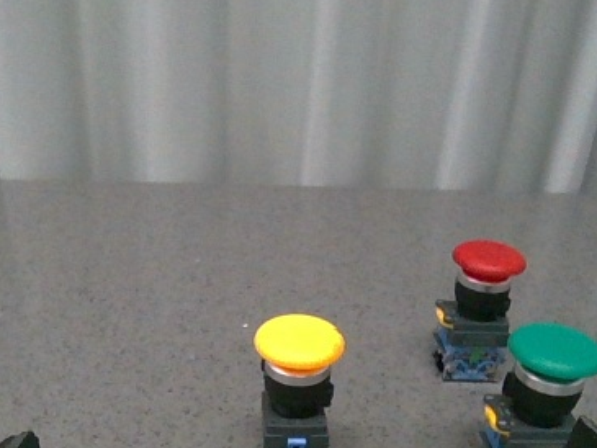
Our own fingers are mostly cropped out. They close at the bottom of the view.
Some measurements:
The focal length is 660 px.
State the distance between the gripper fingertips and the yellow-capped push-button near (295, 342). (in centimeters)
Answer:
17.6 cm.
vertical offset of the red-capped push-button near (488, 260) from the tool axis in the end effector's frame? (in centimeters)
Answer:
The up/down move of the end effector in its own frame that lines it up with the red-capped push-button near (488, 260) is 8.4 cm down.
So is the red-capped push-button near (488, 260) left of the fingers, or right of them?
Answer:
Right, that's it.
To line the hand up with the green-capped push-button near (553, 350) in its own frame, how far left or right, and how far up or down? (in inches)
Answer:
Shift 4.9 in to the right and 3.3 in down.
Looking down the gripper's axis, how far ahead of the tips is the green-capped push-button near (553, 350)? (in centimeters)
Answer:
About 14.8 cm, forward only.
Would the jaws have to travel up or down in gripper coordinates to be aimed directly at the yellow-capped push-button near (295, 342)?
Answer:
You'd move down.
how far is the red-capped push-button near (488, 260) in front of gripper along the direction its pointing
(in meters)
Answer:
Approx. 0.235 m.
